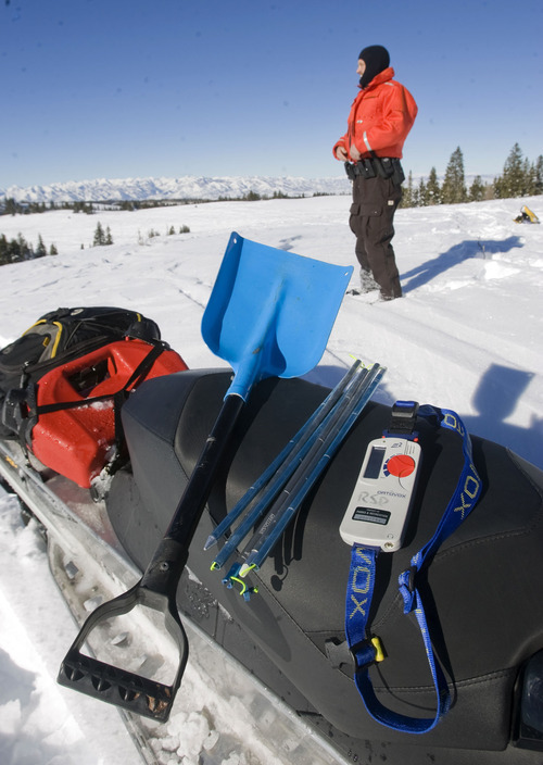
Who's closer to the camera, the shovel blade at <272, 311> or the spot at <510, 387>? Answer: shovel blade at <272, 311>
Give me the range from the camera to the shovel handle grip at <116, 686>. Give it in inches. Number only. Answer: 23.9
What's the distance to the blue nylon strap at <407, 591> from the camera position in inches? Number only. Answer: 22.1
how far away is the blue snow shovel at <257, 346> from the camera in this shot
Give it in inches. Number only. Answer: 37.2
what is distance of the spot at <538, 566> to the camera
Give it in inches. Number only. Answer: 23.0
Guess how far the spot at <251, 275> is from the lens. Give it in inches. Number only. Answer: 41.2
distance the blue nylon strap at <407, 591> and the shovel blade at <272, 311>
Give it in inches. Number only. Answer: 22.1
